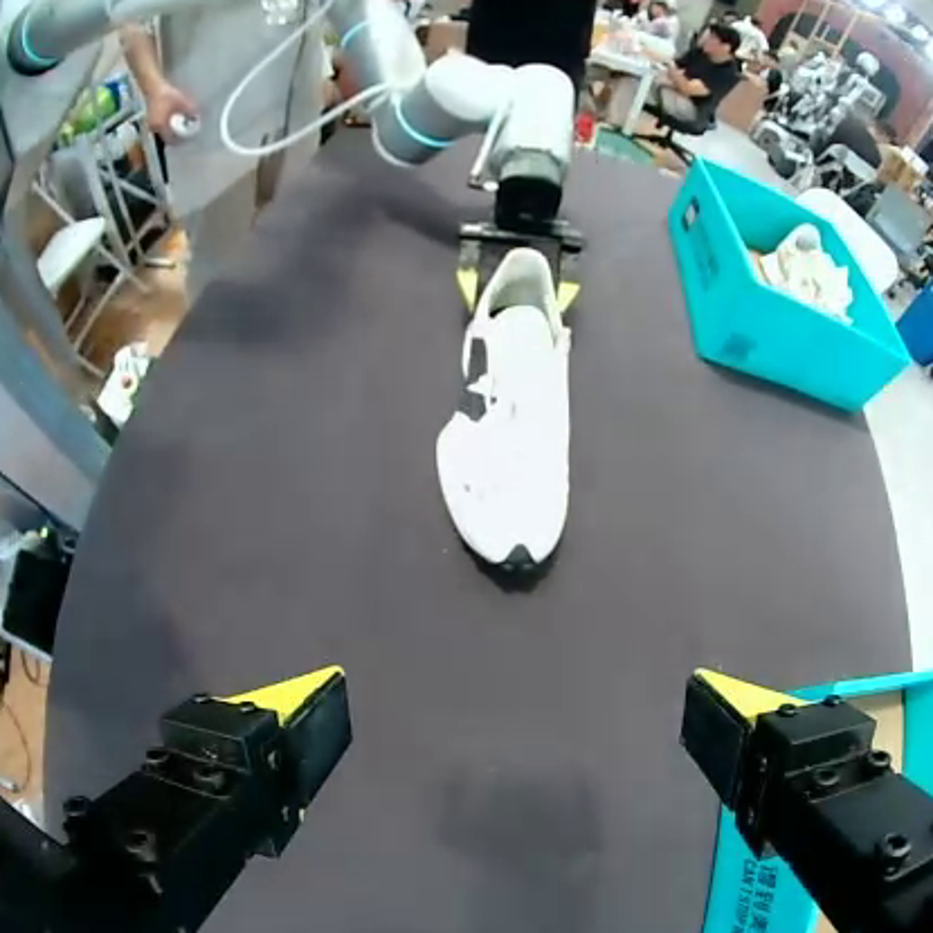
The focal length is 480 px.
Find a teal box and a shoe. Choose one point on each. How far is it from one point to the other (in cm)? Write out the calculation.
Teal box: pixel (754, 329), depth: about 49.3 cm
Shoe: pixel (504, 437), depth: about 35.8 cm
Difference across the image: about 33.4 cm
Depth difference = 49.3 - 35.8 = 13.5 cm
Distance = sqrt(difference across the image^2 + depth difference^2) = sqrt(33.4^2 + 13.5^2) = 36.0 cm
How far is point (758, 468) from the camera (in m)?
0.501
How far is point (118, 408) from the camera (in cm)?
73.6
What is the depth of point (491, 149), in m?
0.437
